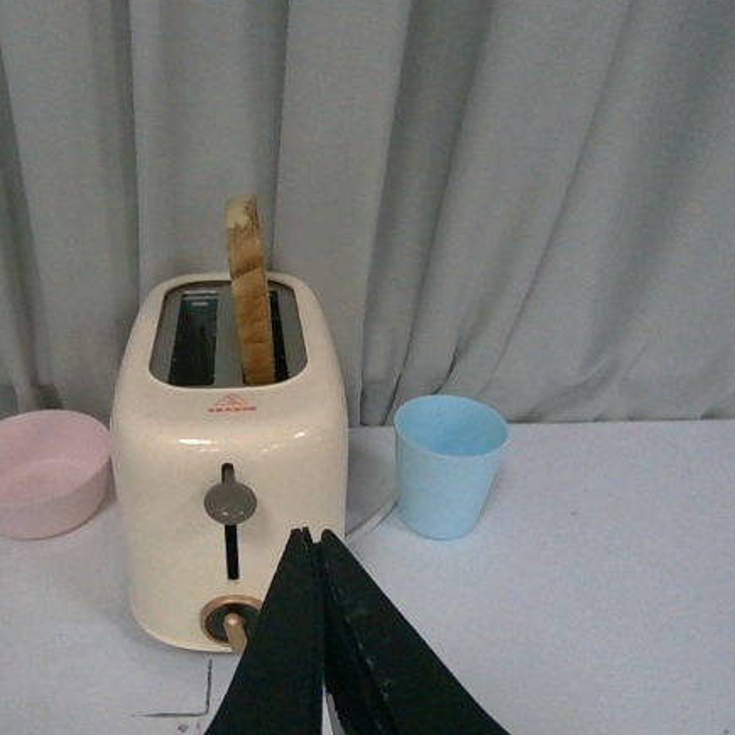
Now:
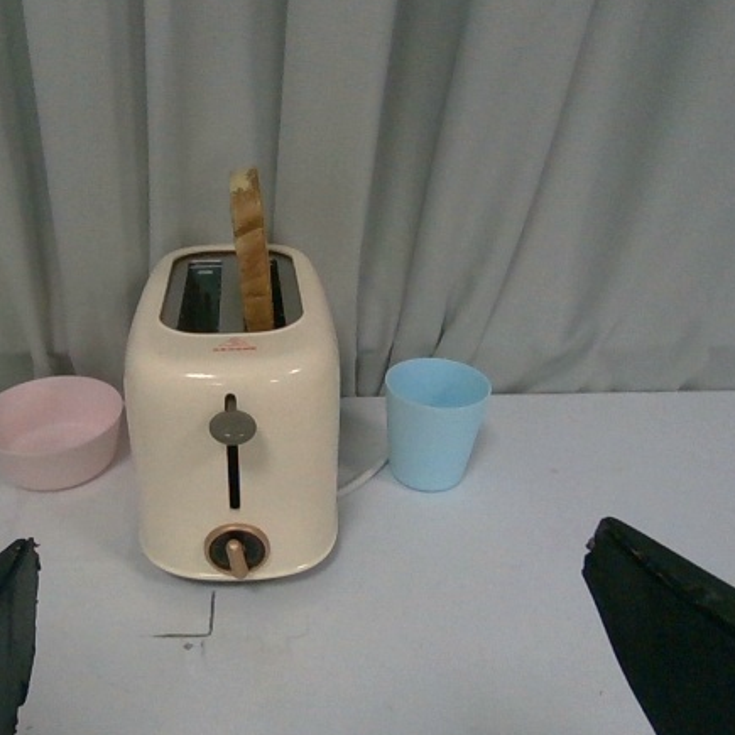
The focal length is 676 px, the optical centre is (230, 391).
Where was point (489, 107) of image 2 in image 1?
[509, 127]
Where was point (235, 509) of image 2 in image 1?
[234, 580]
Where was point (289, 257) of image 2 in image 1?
[291, 289]
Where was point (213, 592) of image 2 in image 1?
[210, 661]
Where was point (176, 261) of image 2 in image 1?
[168, 293]
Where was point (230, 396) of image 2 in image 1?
[228, 465]
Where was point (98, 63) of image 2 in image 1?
[81, 80]
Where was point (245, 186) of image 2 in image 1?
[243, 222]
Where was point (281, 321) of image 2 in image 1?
[282, 369]
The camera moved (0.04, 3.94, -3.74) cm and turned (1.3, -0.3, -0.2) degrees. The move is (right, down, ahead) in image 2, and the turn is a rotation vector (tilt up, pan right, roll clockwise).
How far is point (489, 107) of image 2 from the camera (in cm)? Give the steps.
In image 1: (509, 127)
Lens distortion: small
Corrected for the turn = (509, 127) rotated by (-1.3, 0.3, 0.2) degrees = (512, 145)
Parallax in y = 145 - 107 = 38 px
Pixels from centre = 145 - 391 = -246 px
Depth = (focal length × move down - pixels from centre × move ahead) / parallax = (676 × 3.94 - (-246) × (-3.74)) / 38 = (2663.44 - 920.04) / 38 = 1743.4 / 38 = 45.9 cm
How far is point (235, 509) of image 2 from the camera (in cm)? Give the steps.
In image 1: (234, 580)
Lens distortion: small
Corrected for the turn = (234, 580) rotated by (-1.3, 0.3, 0.2) degrees = (237, 597)
Parallax in y = 597 - 509 = 88 px
Pixels from centre = 597 - 391 = 206 px
Depth = (focal length × move down - pixels from centre × move ahead) / parallax = (676 × 3.94 - 206 × (-3.74)) / 88 = (2663.44 - (-770.44)) / 88 = 3433.88 / 88 = 39.0 cm
